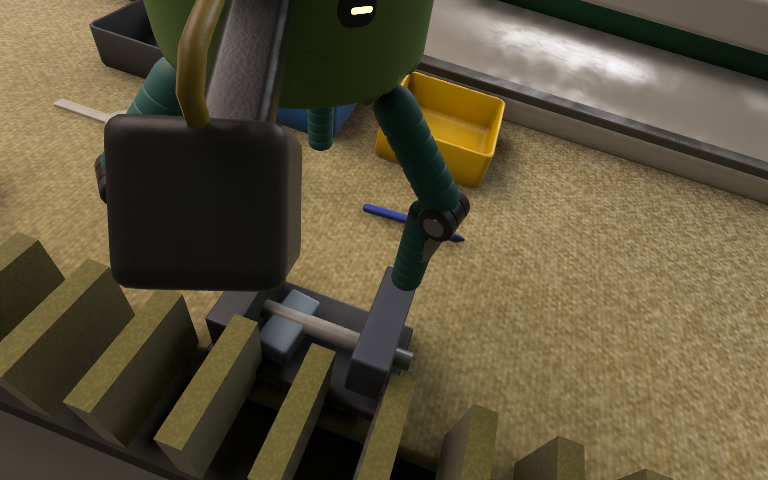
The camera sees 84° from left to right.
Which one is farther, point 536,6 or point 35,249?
point 536,6

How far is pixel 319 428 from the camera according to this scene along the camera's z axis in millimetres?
323

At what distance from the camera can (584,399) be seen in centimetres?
34.8

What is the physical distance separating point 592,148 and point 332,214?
15.19 inches

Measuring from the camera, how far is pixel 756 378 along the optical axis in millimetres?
389

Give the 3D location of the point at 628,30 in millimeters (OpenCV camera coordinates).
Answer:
(445, -381, 780)

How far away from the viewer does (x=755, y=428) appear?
35.7 centimetres

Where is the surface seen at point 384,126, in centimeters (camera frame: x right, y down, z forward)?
(0.0, -3.6, 13.4)

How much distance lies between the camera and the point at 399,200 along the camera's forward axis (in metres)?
0.464

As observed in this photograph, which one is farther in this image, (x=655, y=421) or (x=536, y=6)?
(x=536, y=6)

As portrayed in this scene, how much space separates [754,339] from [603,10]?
0.619 meters

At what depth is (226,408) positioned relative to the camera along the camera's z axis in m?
0.270

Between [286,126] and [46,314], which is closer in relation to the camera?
[46,314]

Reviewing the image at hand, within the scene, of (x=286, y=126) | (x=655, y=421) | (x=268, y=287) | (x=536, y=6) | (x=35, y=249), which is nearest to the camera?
(x=268, y=287)

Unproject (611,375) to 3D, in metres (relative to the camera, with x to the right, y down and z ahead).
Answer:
(0.195, 0.116, 0.367)

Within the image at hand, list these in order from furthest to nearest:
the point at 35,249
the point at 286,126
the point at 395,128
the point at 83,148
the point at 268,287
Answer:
the point at 286,126 → the point at 83,148 → the point at 35,249 → the point at 395,128 → the point at 268,287

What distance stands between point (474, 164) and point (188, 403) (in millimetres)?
355

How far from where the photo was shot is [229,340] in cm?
26.1

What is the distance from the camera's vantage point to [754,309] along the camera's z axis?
1.461 ft

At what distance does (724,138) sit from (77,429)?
31.61 inches

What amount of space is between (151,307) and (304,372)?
0.105 m

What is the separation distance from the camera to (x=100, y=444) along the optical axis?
299 mm

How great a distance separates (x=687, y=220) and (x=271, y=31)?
1.944 feet
